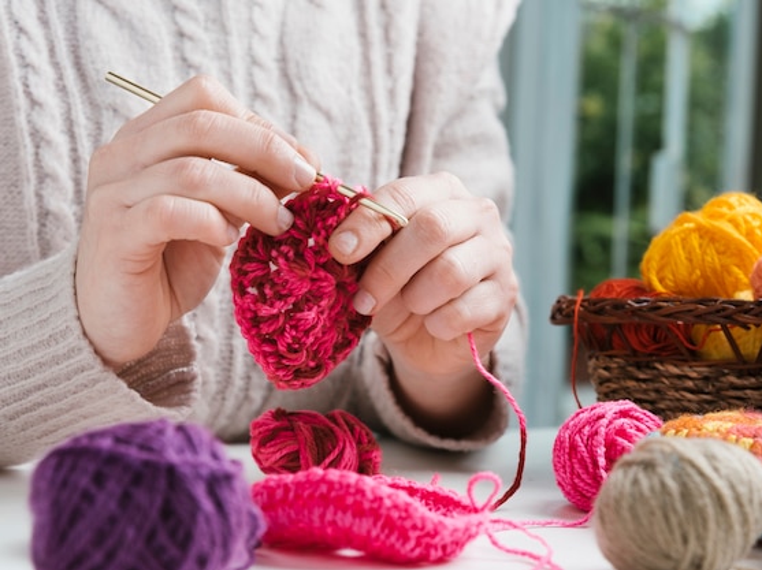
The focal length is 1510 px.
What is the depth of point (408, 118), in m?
1.034
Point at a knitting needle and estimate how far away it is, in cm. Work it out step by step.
Pixel: (320, 178)
Opposite edges: (107, 74), (405, 222)
Apparent size = √((405 - 107)² + (222 - 74)²) = 333 px
Physical size ≈ 15.1 cm
Depth = focal length × physical size / apparent size = 1510 × 15.1 / 333 = 68.5 cm
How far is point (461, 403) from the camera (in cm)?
87.1
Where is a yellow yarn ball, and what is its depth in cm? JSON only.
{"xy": [710, 248], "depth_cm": 77.4}
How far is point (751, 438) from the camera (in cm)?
61.2
